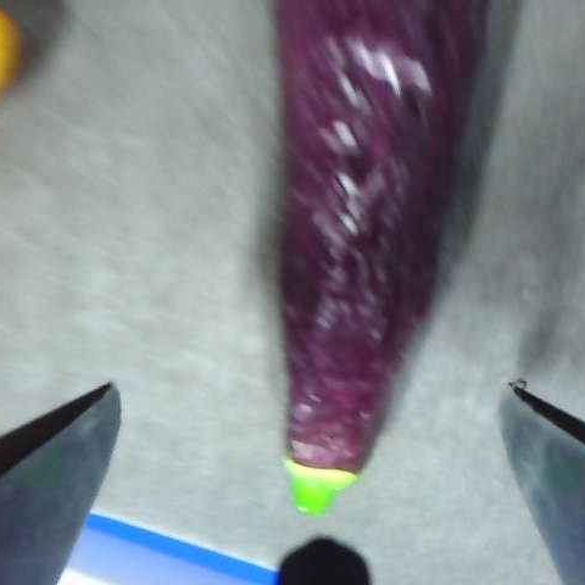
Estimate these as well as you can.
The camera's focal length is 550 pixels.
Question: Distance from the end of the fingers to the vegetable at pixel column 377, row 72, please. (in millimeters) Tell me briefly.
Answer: About 74 millimeters from the vegetable at pixel column 377, row 72.

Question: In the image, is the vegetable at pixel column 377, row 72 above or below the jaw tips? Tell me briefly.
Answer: The vegetable at pixel column 377, row 72 appears above the jaw tips in the image.

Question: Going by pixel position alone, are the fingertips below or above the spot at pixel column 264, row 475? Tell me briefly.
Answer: In the image, the fingertips are above the spot at pixel column 264, row 475.

